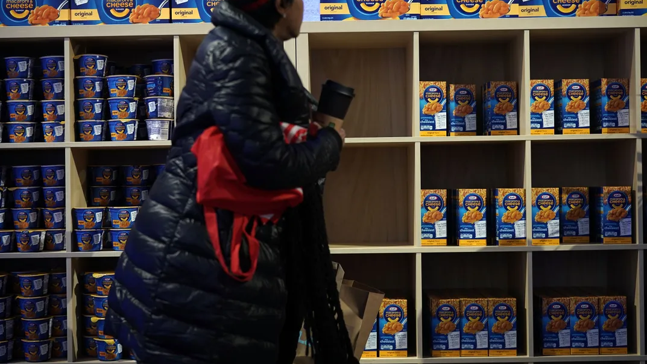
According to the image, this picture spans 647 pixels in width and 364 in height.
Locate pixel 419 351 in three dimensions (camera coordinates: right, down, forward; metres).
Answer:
(0.41, 0.73, 2.63)

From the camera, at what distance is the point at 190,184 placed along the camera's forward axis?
1262 mm

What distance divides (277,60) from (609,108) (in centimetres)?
193

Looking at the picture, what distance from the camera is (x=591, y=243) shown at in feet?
8.86

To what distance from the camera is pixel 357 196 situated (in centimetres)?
305

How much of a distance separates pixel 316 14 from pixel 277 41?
1.99 metres

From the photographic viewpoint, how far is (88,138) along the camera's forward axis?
2.67 metres

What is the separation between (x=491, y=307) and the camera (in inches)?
105

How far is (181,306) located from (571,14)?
2245 millimetres

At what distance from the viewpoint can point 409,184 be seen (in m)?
2.88

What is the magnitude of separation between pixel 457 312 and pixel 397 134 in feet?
3.01

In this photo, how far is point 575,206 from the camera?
268 centimetres

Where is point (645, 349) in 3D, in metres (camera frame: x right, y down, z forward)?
(1.40, 0.73, 2.65)

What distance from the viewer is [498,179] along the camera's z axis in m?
3.05

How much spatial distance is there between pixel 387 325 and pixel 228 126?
1712 mm

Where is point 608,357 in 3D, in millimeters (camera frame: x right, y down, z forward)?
(1221, 754, 2623)

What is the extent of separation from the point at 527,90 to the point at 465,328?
42.0 inches

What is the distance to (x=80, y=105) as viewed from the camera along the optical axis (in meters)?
2.68
